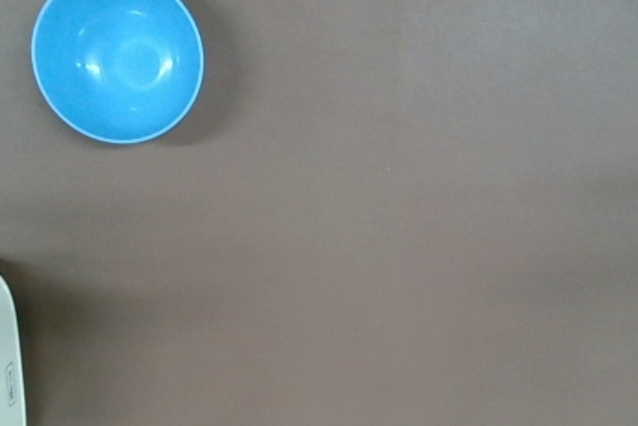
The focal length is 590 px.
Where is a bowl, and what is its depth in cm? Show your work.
Location: (118, 45)
Edges: (32, 56), (203, 56)
Size in pixels = 203 - 32 = 171 px
Physical size ≈ 13.6 cm
Distance = focal length · physical size / size in pixels = 590 · 13.6 / 171 = 46.9 cm
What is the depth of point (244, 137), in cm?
53.6
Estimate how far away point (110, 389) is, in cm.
57.9
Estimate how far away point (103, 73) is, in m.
0.50
